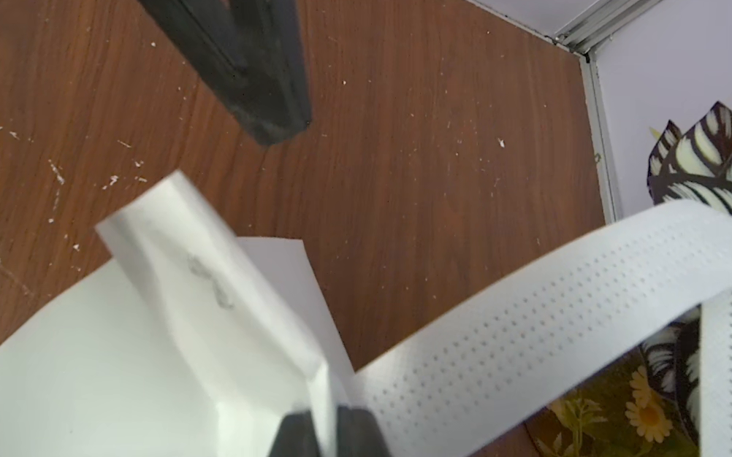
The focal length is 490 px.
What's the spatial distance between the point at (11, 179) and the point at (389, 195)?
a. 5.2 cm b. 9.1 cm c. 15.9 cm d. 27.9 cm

d

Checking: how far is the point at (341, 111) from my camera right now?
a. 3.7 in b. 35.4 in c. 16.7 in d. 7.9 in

c

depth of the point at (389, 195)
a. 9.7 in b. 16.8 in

b

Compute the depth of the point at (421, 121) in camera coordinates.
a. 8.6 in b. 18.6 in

b

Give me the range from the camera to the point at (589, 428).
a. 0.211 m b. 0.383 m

b

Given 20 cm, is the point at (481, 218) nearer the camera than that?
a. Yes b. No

b

